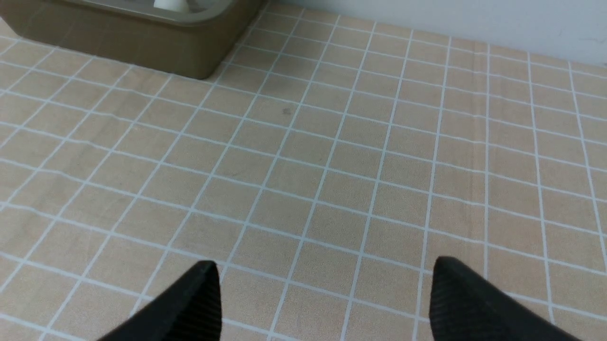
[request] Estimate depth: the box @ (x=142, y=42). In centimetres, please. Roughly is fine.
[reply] Roughly 44 cm.
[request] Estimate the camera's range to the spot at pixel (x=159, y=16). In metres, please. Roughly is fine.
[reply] Estimated at 0.38 m.
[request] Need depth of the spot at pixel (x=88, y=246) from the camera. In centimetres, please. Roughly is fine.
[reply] Maybe 33 cm.
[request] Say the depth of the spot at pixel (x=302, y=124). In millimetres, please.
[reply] Roughly 434 mm.
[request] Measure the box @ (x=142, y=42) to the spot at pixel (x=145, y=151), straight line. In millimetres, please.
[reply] About 120 mm apart.
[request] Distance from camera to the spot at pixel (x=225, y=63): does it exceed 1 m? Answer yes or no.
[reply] No
